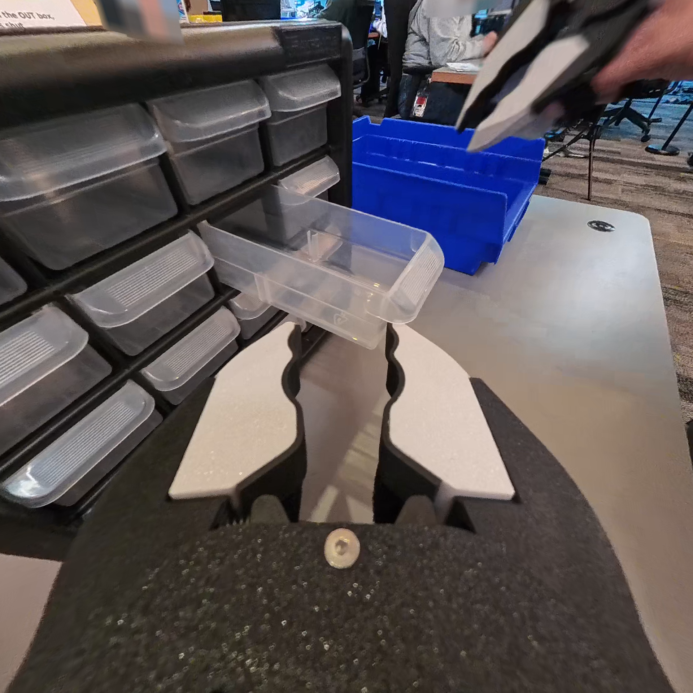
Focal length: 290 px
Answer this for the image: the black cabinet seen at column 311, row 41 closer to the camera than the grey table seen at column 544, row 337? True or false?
True
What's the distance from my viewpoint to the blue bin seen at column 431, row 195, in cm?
31.5
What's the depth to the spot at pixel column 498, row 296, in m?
0.337
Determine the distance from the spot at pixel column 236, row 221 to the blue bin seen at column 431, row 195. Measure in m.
0.236
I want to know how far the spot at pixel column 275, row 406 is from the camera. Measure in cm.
8.2
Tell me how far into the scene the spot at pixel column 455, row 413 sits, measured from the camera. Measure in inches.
3.1
